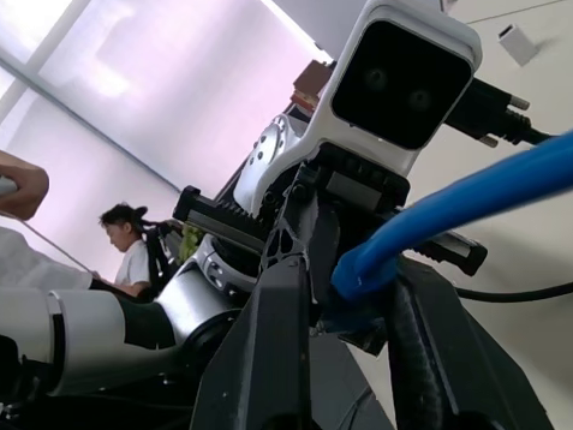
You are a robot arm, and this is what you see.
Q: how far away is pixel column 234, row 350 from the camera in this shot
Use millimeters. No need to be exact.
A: About 69 millimeters.
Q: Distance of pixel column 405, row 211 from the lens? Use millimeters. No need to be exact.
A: About 70 millimeters.
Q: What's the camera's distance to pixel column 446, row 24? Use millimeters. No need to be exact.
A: About 157 millimeters.
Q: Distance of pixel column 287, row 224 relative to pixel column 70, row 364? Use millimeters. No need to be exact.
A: About 199 millimeters.
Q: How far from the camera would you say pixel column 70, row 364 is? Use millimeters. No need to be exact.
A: About 280 millimeters.
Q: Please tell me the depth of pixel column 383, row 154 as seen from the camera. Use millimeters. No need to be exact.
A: About 178 millimeters.
